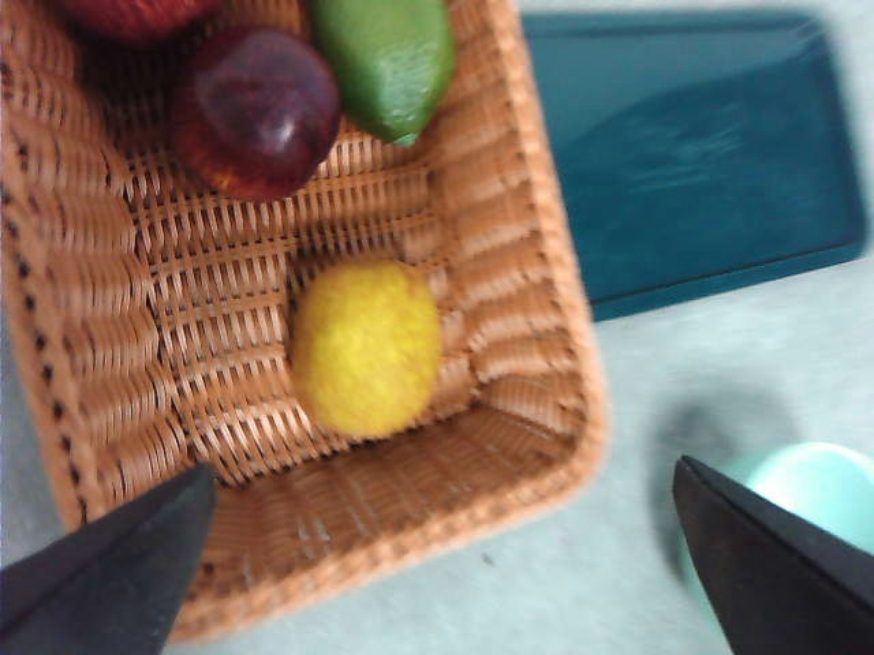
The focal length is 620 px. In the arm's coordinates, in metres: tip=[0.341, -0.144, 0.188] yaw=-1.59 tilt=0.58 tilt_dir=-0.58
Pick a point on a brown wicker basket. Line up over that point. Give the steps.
Brown wicker basket: pixel (540, 258)
Spot straight below the gripper: (333, 440)
Gap right in the picture ≈ 0.076 m
Gap up in the picture ≈ 0.074 m
Picture right, in the arm's axes = (cos(yaw), sin(yaw)) = (cos(-1.59), sin(-1.59)) = (-0.019, -1.000)
Picture up, in the arm's axes = (-sin(yaw), cos(yaw)) = (1.000, -0.019)
Move = gap right × picture right + gap up × picture up = 0.076 × (-0.019, -1.000) + 0.074 × (1.000, -0.019) = (0.073, -0.077) m
Goal = tip + move = (0.341, -0.144) + (0.073, -0.077) = (0.414, -0.221) m
Length of the move = √(0.073² + (-0.077)²) = 0.106 m
Lined up before the move (within 0.02 m)? 0.106 ≥ 0.02, so no
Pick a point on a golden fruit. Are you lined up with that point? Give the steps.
Golden fruit: pixel (365, 347)
Spot straight below the gripper: (333, 440)
Gap right in the picture ≈ 0.004 m
Gap up in the picture ≈ 0.036 m
Picture right, in the arm's axes = (cos(yaw), sin(yaw)) = (cos(-1.59), sin(-1.59)) = (-0.019, -1.000)
Picture up, in the arm's axes = (-sin(yaw), cos(yaw)) = (1.000, -0.019)
Move = gap right × picture right + gap up × picture up = 0.004 × (-0.019, -1.000) + 0.036 × (1.000, -0.019) = (0.036, -0.005) m
Goal = tip + move = (0.341, -0.144) + (0.036, -0.005) = (0.377, -0.149) m
Length of the move = √(0.036² + (-0.005)²) = 0.036 m
Lined up (within 0.02 m)? 0.036 ≥ 0.02, so no
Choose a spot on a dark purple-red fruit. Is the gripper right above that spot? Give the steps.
Dark purple-red fruit: pixel (256, 109)
Spot straight below the gripper: (333, 440)
Gap right in the picture ≈ -0.037 m
Gap up in the picture ≈ 0.115 m
Picture right, in the arm's axes = (cos(yaw), sin(yaw)) = (cos(-1.59), sin(-1.59)) = (-0.019, -1.000)
Picture up, in the arm's axes = (-sin(yaw), cos(yaw)) = (1.000, -0.019)
Move = gap right × picture right + gap up × picture up = -0.037 × (-0.019, -1.000) + 0.115 × (1.000, -0.019) = (0.116, 0.035) m
Goal = tip + move = (0.341, -0.144) + (0.116, 0.035) = (0.457, -0.109) m
Length of the move = √(0.116² + 0.035²) = 0.121 m
Lined up (within 0.02 m)? 0.121 ≥ 0.02, so no
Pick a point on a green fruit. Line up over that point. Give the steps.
Green fruit: pixel (388, 55)
Spot straight below the gripper: (333, 440)
Gap right in the picture ≈ 0.010 m
Gap up in the picture ≈ 0.147 m
Picture right, in the arm's axes = (cos(yaw), sin(yaw)) = (cos(-1.59), sin(-1.59)) = (-0.019, -1.000)
Picture up, in the arm's axes = (-sin(yaw), cos(yaw)) = (1.000, -0.019)
Move = gap right × picture right + gap up × picture up = 0.010 × (-0.019, -1.000) + 0.147 × (1.000, -0.019) = (0.147, -0.013) m
Goal = tip + move = (0.341, -0.144) + (0.147, -0.013) = (0.488, -0.157) m
Length of the move = √(0.147² + (-0.013)²) = 0.148 m
Lined up before the move (within 0.02 m)? 0.148 ≥ 0.02, so no
